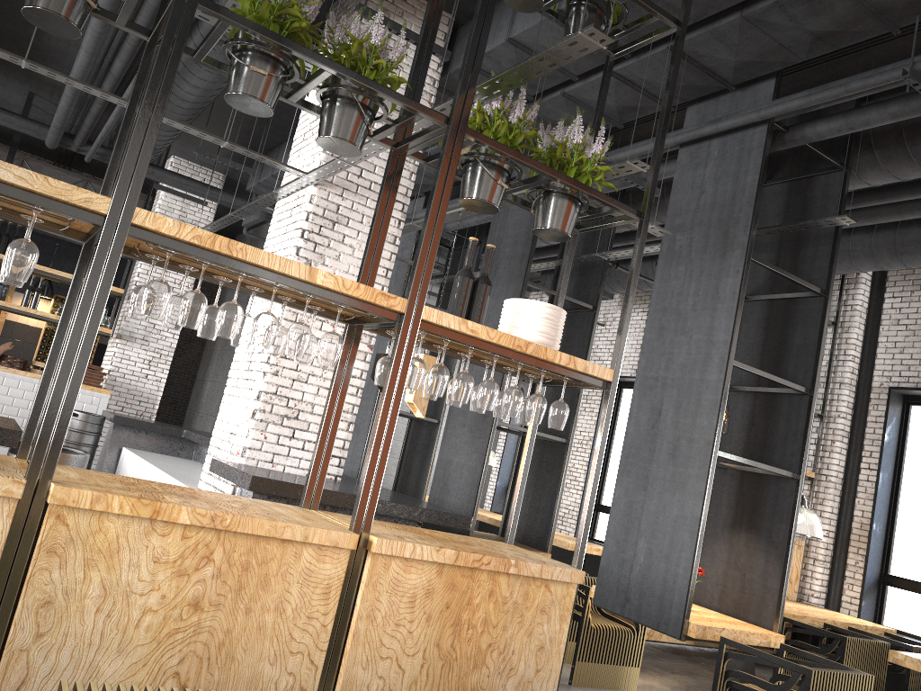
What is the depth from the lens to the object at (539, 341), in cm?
414.9
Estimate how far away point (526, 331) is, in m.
4.14
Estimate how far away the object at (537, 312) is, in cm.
417.3
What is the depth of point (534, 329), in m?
4.14
